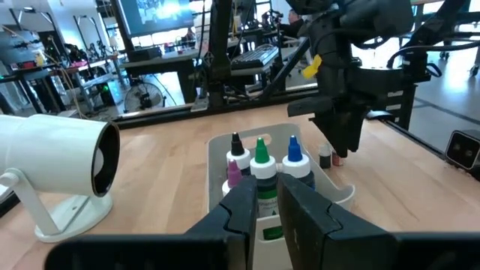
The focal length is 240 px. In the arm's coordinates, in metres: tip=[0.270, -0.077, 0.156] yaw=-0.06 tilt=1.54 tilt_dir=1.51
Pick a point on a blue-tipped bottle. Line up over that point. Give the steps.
Blue-tipped bottle: pixel (295, 162)
Going straight down, the gripper lands: below the image
Error right in the image ≈ 0.037 m
Error up in the image ≈ 0.123 m
Image right, in the arm's axes = (cos(yaw), sin(yaw)) = (cos(-0.06), sin(-0.06)) = (0.998, -0.060)
Image up, in the arm's axes = (-sin(yaw), cos(yaw)) = (0.060, 0.998)
Move = error right * image right + error up * image up = 0.037 * (0.998, -0.060) + 0.123 * (0.060, 0.998) = (0.044, 0.121) m
New position = tip + move = (0.270, -0.077) + (0.044, 0.121) = (0.314, 0.044) m
Distance to move = sqrt(0.044^2 + 0.121^2) = 0.129 m
Already lined up (within 0.02 m)? 0.129 >= 0.02, so no
